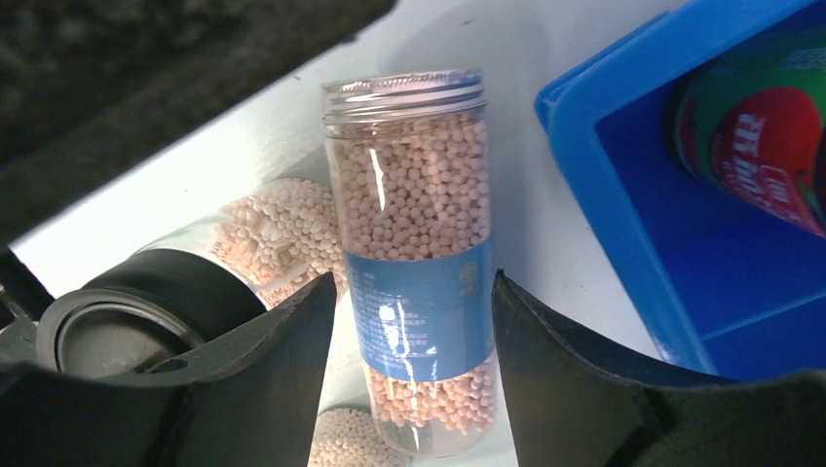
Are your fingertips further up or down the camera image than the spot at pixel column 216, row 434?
Up.
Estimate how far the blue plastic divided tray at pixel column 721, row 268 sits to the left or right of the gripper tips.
11.2 cm to the right.
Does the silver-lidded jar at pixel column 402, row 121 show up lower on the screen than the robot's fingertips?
No.
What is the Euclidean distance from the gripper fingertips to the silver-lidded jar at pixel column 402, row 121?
About 5.6 cm.
